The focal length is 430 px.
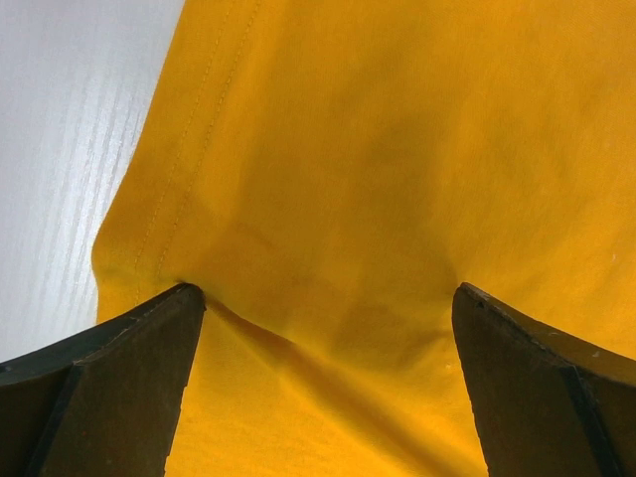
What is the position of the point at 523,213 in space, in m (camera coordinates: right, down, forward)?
(0.072, -0.009, 0.149)

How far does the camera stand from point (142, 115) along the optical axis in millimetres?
137

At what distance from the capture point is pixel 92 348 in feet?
0.292

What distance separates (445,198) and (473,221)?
1.3 cm

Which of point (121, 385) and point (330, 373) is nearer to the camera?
point (121, 385)

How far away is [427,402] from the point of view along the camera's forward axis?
16.8cm

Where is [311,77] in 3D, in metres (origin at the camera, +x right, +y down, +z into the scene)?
(-0.002, -0.051, 0.136)

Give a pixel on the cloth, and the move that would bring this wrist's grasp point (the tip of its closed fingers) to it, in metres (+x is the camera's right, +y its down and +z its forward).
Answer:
(411, 169), offset (0.030, -0.043, -0.005)

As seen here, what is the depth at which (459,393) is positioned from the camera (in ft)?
0.549

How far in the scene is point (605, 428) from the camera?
0.216 ft

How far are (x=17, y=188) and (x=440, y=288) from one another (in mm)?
149

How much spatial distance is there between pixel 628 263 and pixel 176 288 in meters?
0.161

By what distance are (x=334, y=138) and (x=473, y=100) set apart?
0.047 meters

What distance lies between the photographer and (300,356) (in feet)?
0.530

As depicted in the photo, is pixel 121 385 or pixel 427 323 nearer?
pixel 121 385

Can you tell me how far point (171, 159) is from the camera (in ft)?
0.463

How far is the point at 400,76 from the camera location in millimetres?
136

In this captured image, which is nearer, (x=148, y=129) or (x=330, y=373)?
(x=148, y=129)
